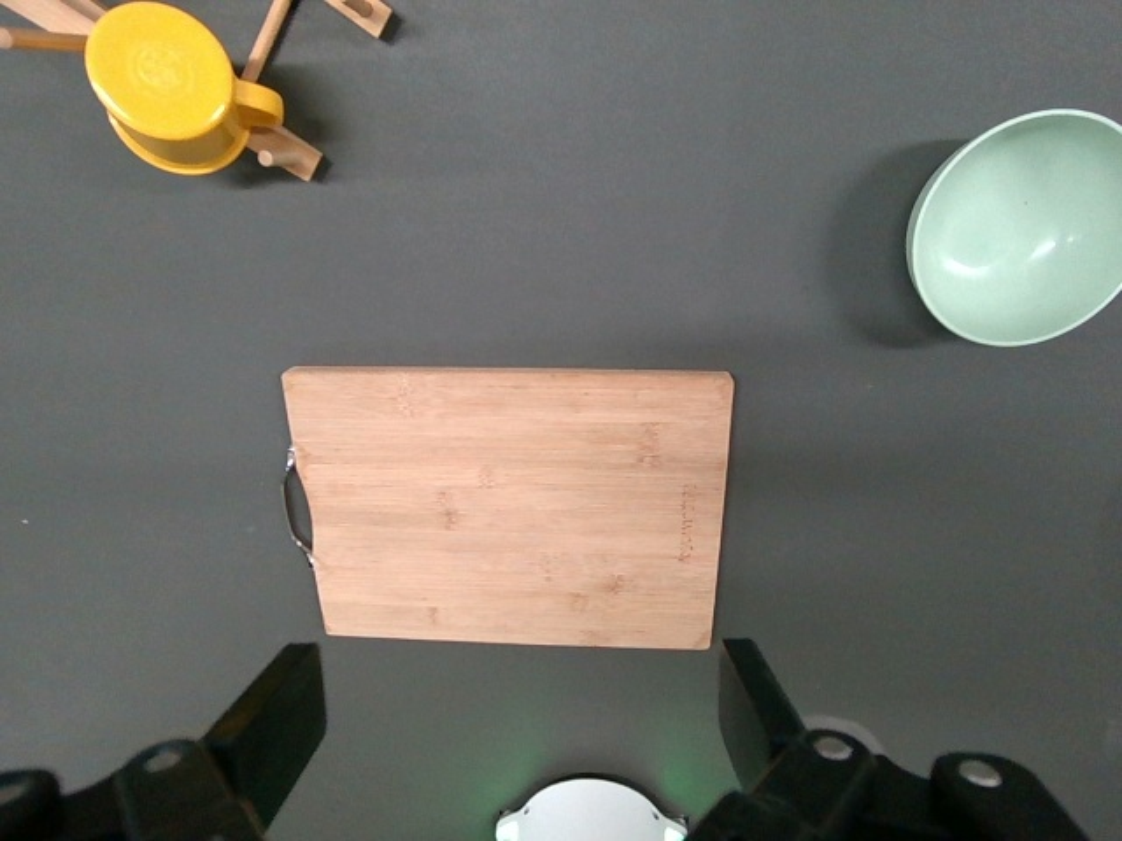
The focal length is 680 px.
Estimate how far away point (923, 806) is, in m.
0.099
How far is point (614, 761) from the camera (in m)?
0.630
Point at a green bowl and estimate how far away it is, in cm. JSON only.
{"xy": [1022, 228], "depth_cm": 43.3}
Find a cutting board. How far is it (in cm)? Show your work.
Location: (509, 505)
Endpoints: (305, 497), (725, 512)
Size in pixels = √((725 - 305)² + (512 - 497)²) = 420 px
Actual size ≈ 32.9 cm
Depth = focal length × actual size / size in pixels = 680 × 32.9 / 420 = 53.3 cm
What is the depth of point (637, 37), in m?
0.418
